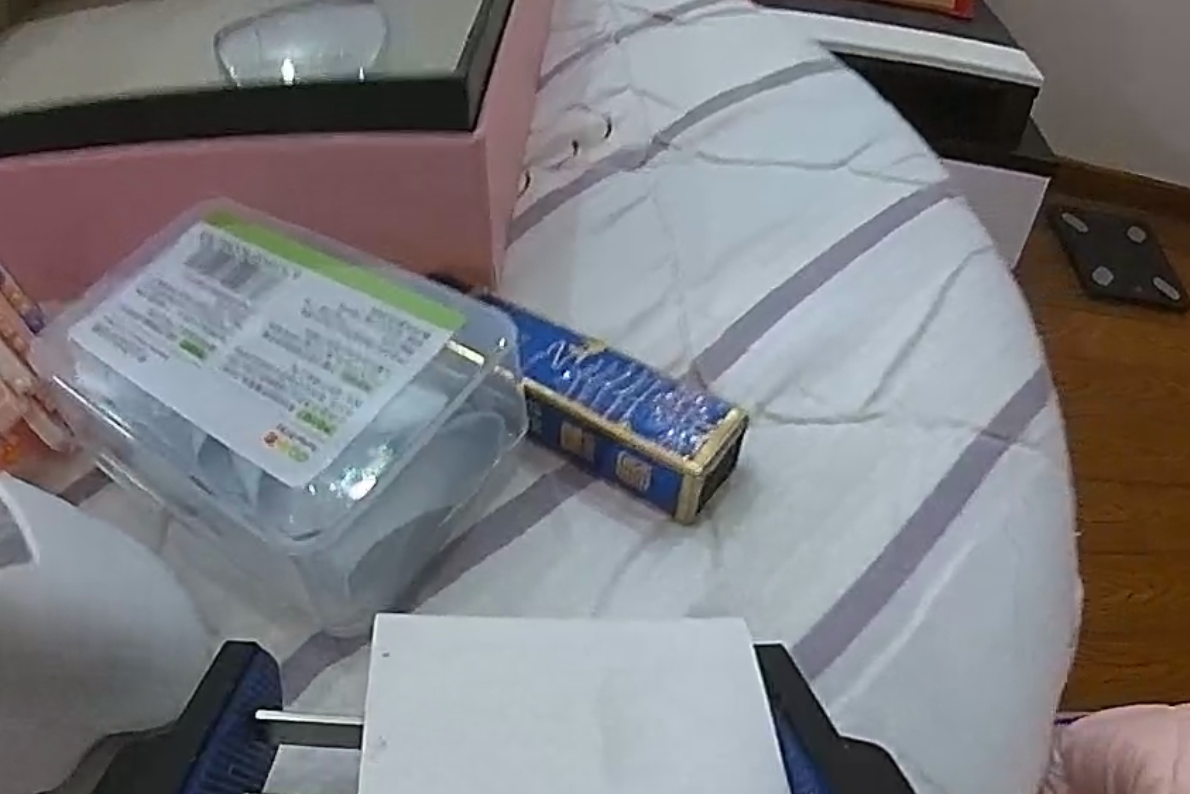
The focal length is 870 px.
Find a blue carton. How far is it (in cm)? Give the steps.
Location: (628, 414)
Edge pixels: (564, 457), (616, 350)
Apparent size = sqrt((616 - 564)**2 + (457 - 350)**2) = 119 px
True size ~ 2.4 cm
Depth = focal length * true size / apparent size = 870 * 2.4 / 119 = 17.5 cm
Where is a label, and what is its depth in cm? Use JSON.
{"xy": [290, 379], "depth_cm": 14.8}
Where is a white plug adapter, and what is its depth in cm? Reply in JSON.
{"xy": [572, 774], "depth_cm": 9.2}
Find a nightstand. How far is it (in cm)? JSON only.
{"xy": [911, 40], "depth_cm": 97.4}
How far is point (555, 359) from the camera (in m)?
0.173
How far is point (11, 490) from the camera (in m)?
0.123
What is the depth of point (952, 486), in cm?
16.3
